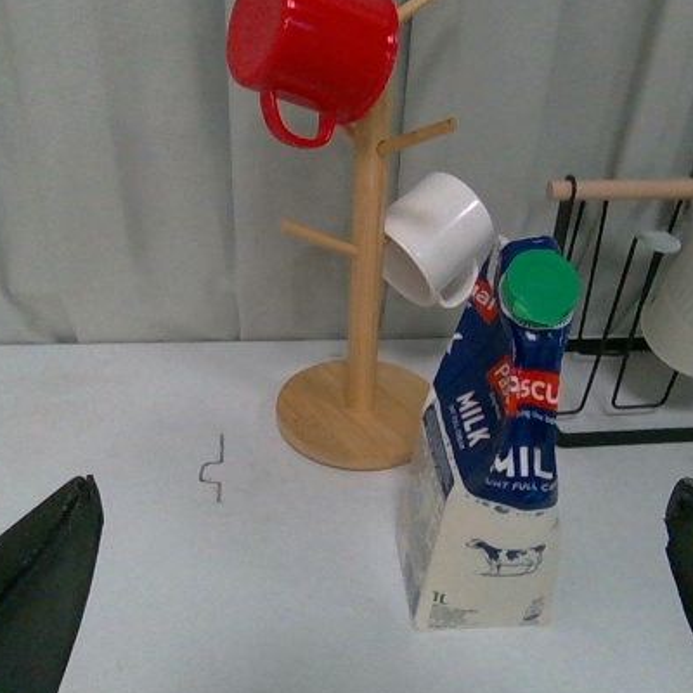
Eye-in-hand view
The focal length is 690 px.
For the fingers to point straight at the cup located at 310,33, how much horizontal and vertical travel is needed? No need to be exact. 0.01m to the left / 0.03m up
How far does the hand need to go straight ahead to be even with the cup located at 310,33? No need to be exact. About 0.28m
